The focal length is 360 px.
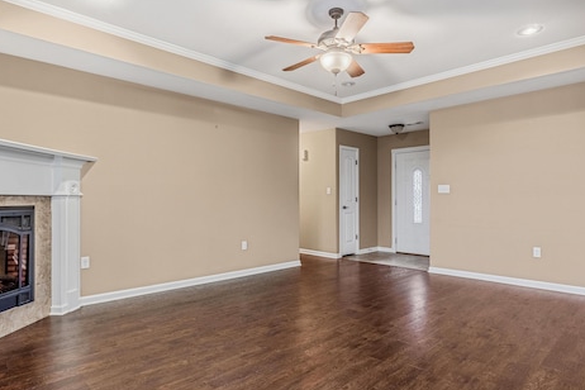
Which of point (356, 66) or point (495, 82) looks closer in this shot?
point (356, 66)

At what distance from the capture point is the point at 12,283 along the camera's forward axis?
3.03m

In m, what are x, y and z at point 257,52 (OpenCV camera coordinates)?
(-0.38, -1.55, 4.00)

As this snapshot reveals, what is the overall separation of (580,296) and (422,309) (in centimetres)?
200

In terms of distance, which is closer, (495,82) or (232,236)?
(495,82)

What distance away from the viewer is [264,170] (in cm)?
549

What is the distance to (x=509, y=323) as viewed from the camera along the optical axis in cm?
318

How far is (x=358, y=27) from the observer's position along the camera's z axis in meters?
2.80

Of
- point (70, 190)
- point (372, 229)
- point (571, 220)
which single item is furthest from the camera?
point (372, 229)

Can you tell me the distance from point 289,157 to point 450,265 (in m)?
2.91

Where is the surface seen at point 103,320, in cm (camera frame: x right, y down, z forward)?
(-171, 114, 327)

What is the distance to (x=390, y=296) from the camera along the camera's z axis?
4.06 m

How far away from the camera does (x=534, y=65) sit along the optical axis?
397 centimetres

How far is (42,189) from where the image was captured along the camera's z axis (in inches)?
130

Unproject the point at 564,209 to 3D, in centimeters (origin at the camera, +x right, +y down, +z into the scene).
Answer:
(323, 18, 428)

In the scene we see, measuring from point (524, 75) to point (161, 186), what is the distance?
171 inches

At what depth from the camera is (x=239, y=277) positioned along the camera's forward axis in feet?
16.6

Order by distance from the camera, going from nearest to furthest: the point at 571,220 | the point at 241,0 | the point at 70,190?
the point at 241,0, the point at 70,190, the point at 571,220

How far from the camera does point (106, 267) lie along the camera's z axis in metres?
3.93

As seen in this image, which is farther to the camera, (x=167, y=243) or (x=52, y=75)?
(x=167, y=243)

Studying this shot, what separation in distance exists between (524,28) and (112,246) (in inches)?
185

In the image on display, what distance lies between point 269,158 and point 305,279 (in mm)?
1889

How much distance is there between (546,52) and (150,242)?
485cm
